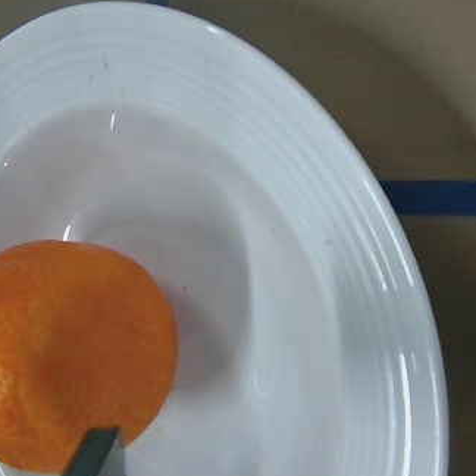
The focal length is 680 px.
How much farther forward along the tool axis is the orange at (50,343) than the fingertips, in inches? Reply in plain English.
Along where the gripper points, the separation between its tips and the orange at (50,343) is 1.3 in.

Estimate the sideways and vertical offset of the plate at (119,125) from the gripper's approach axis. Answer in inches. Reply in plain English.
Aligning the claw with the plate at (119,125) in the end effector's frame takes 2.5 in left and 2.8 in up.

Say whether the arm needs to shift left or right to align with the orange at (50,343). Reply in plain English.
Relative to the end effector, the orange at (50,343) falls on the left.

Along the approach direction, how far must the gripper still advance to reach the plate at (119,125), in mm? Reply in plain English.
For the fingertips to be even with the plate at (119,125), the arm must advance 66 mm.

